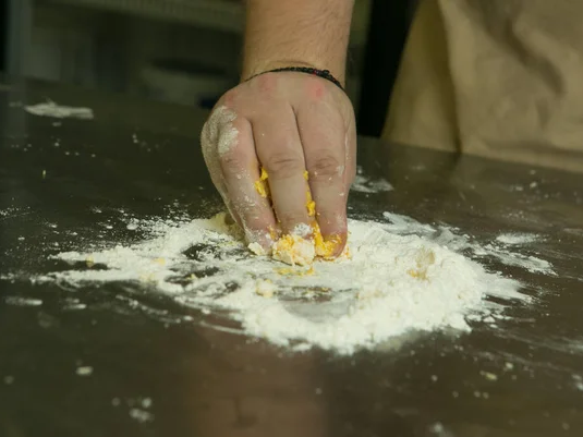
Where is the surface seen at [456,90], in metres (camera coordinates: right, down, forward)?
(0.27, -0.21, 1.25)

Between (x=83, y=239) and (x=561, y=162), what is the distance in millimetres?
859

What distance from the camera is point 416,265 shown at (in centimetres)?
66

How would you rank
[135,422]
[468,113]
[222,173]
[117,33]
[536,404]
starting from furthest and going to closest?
[117,33]
[468,113]
[222,173]
[536,404]
[135,422]

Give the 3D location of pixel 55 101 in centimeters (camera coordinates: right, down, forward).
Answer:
(-41, -20, 131)

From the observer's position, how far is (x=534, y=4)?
1.16 m

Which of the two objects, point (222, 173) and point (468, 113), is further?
point (468, 113)

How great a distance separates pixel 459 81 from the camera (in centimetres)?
124

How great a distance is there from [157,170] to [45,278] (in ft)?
1.34

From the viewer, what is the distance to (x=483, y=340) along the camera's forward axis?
530 millimetres

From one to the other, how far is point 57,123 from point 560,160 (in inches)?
31.2

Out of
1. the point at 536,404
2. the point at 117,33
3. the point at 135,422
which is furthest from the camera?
the point at 117,33

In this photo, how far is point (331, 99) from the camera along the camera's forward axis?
0.69 metres

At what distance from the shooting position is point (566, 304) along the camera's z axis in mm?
629

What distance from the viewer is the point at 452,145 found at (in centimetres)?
132

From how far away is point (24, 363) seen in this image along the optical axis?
1.35 ft

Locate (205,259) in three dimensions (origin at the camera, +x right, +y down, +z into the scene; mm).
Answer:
(-71, 34, 624)

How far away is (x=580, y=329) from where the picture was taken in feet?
1.90

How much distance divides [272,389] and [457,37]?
0.95 meters

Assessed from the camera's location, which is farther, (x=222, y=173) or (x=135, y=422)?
(x=222, y=173)

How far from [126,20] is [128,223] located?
241 cm

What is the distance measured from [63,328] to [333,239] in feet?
0.88
